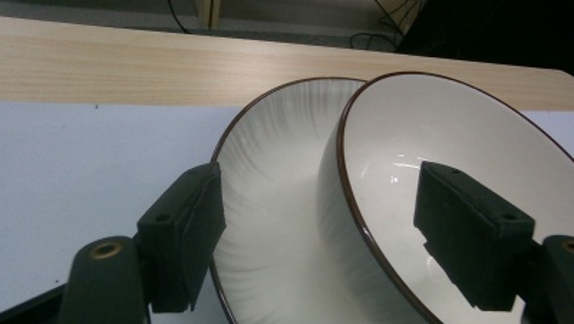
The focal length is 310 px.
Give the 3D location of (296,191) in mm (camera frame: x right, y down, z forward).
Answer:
(5, 15, 163)

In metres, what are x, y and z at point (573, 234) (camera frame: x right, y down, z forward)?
(0.112, 0.028, 0.120)

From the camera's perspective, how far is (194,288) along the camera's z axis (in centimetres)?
7.0

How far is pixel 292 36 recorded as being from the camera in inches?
60.18

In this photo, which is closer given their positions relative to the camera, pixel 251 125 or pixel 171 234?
pixel 171 234

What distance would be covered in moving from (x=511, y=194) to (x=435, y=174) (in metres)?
0.081

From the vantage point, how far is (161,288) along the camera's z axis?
0.066 meters

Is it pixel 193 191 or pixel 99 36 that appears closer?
pixel 193 191

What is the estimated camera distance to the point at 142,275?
65 mm

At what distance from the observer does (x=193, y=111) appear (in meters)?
0.183

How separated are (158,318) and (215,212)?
2.49 inches

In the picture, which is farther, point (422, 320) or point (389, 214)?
point (389, 214)

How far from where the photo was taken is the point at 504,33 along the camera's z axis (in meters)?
1.124

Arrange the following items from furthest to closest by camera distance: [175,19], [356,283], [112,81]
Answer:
[175,19], [112,81], [356,283]

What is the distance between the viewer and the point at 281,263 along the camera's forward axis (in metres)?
0.139

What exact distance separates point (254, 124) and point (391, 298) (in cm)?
10.3

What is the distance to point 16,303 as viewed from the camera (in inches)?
4.34

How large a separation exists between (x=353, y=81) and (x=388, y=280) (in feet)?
0.456

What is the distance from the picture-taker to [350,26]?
173.1 cm

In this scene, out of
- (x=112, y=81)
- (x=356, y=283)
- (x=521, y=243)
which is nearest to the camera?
(x=521, y=243)

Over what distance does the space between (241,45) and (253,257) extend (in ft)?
0.642

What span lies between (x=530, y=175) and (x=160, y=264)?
5.94 inches

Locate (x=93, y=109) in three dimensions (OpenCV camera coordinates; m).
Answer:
(-0.101, -0.027, 0.163)
